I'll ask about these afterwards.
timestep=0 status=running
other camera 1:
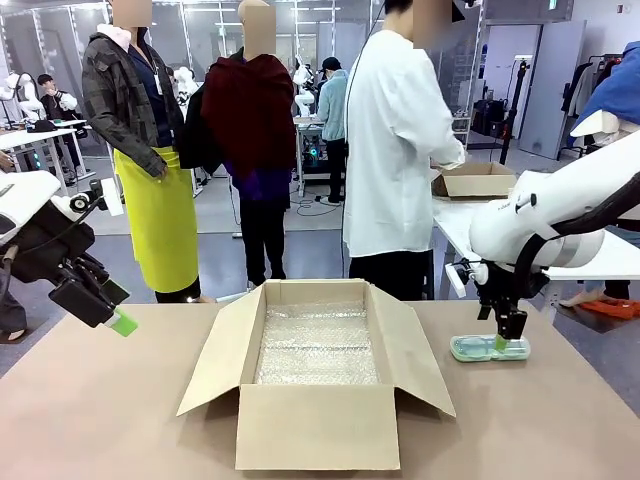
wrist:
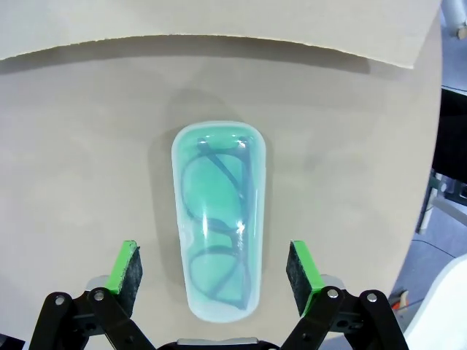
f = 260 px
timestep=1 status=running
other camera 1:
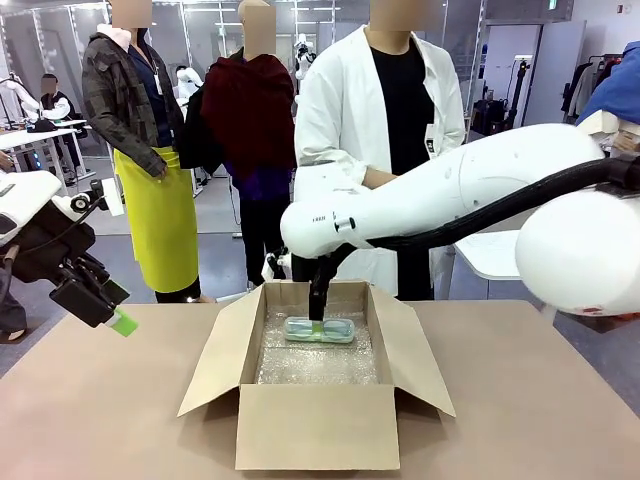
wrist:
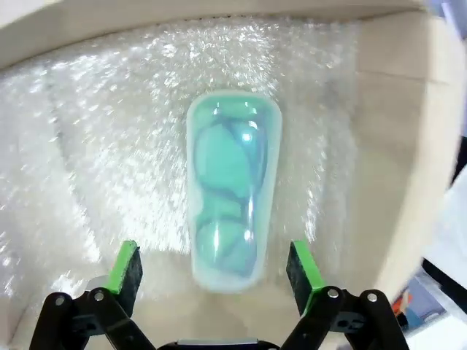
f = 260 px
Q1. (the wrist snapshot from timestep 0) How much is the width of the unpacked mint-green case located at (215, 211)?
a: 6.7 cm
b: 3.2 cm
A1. a

